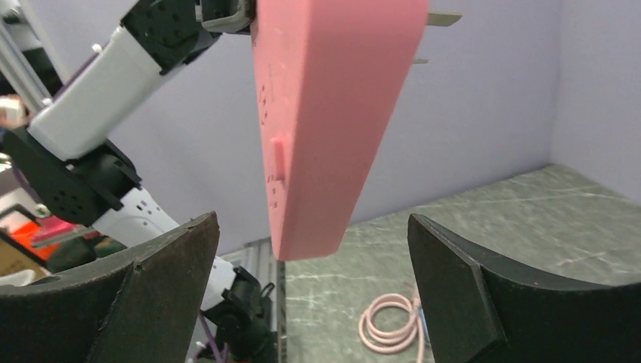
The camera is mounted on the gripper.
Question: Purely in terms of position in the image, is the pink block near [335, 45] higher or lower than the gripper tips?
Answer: higher

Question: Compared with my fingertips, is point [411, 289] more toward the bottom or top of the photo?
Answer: bottom

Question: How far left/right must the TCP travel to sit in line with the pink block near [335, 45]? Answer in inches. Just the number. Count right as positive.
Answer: +0.3

